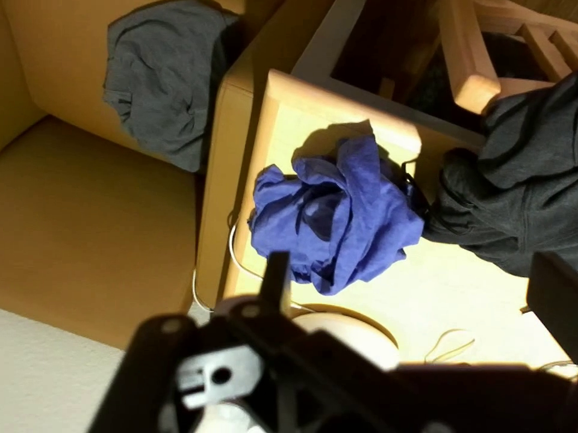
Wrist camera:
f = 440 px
### By what amount is the point at (136, 215) deeper than the point at (537, 34)?
A: 384 mm B: 541 mm
B: 541 mm

### Estimate the distance from the camera to the point at (109, 353).
A: 802 mm B: 1628 mm C: 1143 mm
C: 1143 mm

### Which is further off, the point at (185, 401) or the point at (260, 52)?
A: the point at (185, 401) B: the point at (260, 52)
B: the point at (260, 52)

### Which is nearer to us in this shot, the point at (466, 285) or the point at (29, 401)?
A: the point at (29, 401) B: the point at (466, 285)
B: the point at (466, 285)

### Estimate the distance that separates the point at (29, 401) and the point at (185, 401).
A: 2309 mm B: 1159 mm
B: 1159 mm

### Compute the norm of the vector from the point at (109, 353) to the point at (136, 215).
A: 357 mm B: 165 mm
A: 357 mm

### What's the as-the-crow-flies distance from the point at (260, 52) to the point at (466, 285)?
A: 502 mm B: 1783 mm C: 946 mm D: 266 mm
A: 502 mm

